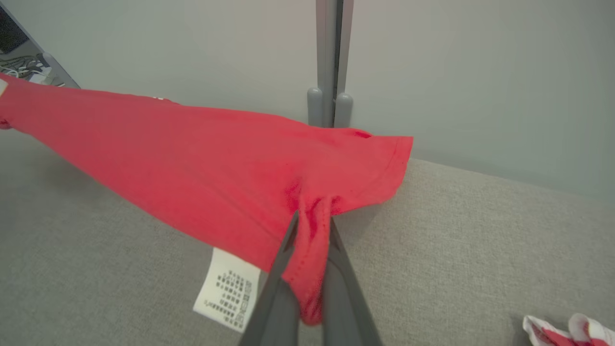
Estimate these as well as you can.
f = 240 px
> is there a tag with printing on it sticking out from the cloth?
yes, there is
> I want the one farther from the camera, the spot at <328, 57> or the spot at pixel <402, 313>. Format: JSON
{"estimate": "spot at <328, 57>"}
> What's the distance to the spot at pixel <521, 22> from the camera position (cm)? Format: JSON
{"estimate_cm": 34}
> Which of these is closer to the viewer: the spot at pixel <170, 237> or the spot at pixel <159, 309>? Format: JSON
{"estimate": "spot at pixel <159, 309>"}
> Compute the norm of the vector from the spot at pixel <159, 309> to the spot at pixel <170, 237>. Report lengths in cm. Format: JSON
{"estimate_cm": 6}
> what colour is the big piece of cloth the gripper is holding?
red
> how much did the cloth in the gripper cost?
can't tell from the photo
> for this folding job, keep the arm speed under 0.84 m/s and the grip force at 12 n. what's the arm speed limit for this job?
0.84 m/s
